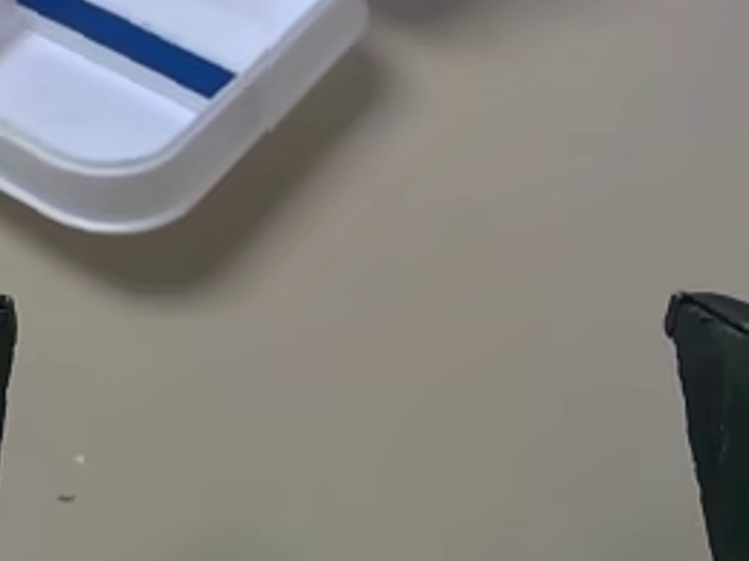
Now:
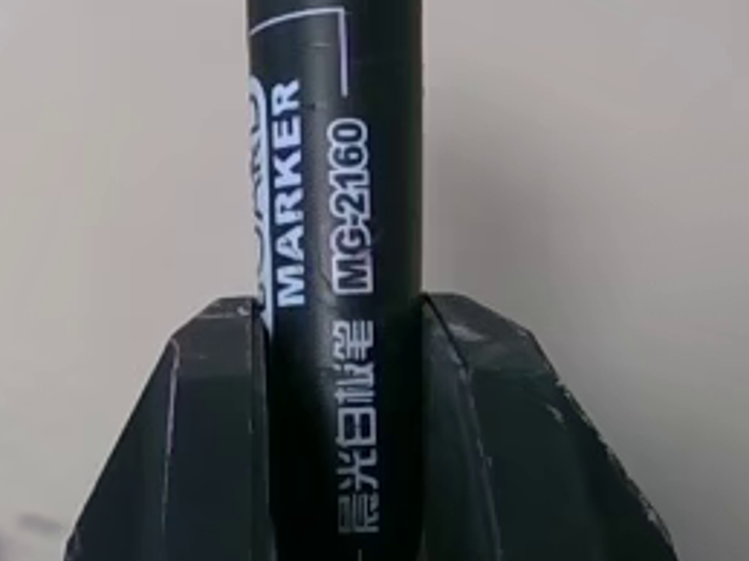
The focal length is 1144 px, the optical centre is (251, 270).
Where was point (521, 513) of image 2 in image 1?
on the gripper
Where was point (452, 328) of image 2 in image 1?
on the gripper
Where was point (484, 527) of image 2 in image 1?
on the gripper
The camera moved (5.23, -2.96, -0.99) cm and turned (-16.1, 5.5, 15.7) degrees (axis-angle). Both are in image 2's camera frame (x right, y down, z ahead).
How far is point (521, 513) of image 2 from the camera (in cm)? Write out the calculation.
Match in image 1: it moves with the camera, so can't triangulate
Depth by eye ≈ 8.8 cm
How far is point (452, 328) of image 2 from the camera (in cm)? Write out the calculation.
Match in image 1: it moves with the camera, so can't triangulate
Depth by eye ≈ 11.0 cm
